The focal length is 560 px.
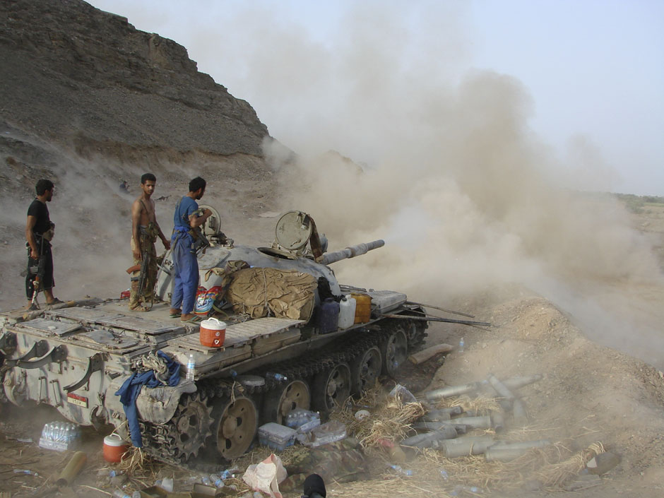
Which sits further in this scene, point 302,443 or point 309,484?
point 302,443

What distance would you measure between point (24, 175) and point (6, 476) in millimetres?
14229

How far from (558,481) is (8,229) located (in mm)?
14052

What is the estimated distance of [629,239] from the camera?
20.1 meters

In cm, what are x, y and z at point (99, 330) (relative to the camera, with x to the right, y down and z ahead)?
(-234, 82, 564)

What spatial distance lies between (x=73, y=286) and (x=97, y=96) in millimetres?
15446

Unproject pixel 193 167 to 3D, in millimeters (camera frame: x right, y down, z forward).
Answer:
(-6347, -3766, 25812)

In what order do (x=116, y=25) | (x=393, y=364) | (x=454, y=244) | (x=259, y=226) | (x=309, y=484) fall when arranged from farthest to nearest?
(x=116, y=25), (x=259, y=226), (x=454, y=244), (x=393, y=364), (x=309, y=484)

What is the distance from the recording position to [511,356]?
28.9 ft

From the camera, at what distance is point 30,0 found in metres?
26.4

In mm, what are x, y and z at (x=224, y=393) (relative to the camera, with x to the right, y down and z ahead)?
(-1038, 1404, 5445)

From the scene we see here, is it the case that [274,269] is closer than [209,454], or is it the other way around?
[209,454]

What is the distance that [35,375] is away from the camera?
19.0 ft

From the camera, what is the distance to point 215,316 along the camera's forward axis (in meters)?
6.50

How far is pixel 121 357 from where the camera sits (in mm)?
5156

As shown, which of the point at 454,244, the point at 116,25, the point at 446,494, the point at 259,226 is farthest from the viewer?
the point at 116,25

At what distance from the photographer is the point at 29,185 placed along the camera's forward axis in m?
16.8

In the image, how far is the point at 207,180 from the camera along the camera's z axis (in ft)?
83.5

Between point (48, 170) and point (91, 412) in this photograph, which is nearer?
point (91, 412)

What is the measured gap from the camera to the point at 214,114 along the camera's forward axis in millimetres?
31156

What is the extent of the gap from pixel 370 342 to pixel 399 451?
232 centimetres

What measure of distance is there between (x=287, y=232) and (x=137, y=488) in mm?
4312

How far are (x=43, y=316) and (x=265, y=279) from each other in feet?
8.32
